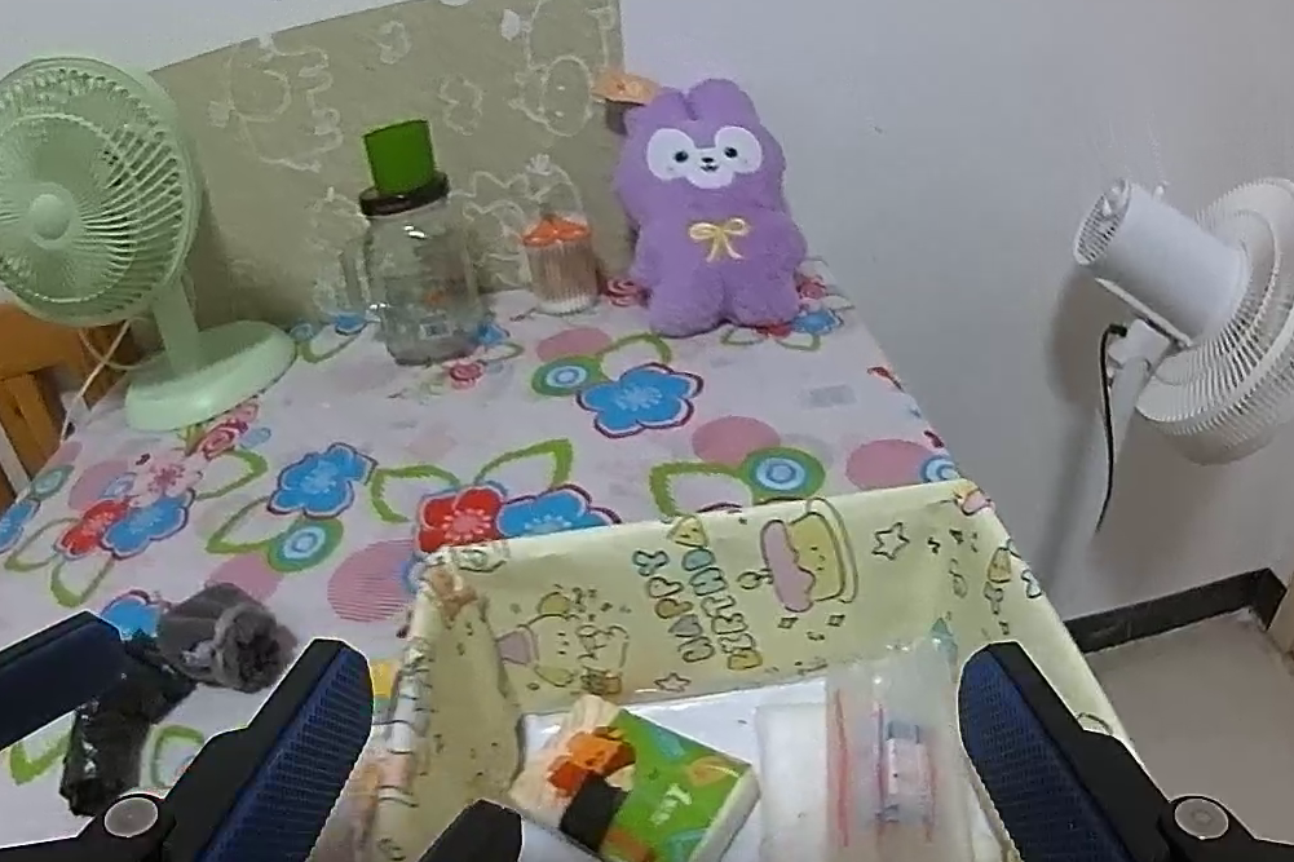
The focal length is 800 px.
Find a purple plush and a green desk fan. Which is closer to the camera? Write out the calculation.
Purple plush: at (716, 221), depth ≈ 58.1 cm
Green desk fan: at (89, 234), depth ≈ 43.8 cm
Comparison: 43.8 < 58.1
Closer to the camera: green desk fan
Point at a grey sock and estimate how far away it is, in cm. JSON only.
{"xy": [225, 635], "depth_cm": 31.9}
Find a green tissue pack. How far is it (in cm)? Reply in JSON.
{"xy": [639, 790], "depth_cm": 24.6}
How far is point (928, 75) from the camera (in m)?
0.651
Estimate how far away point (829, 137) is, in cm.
67.8
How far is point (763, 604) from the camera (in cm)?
27.8
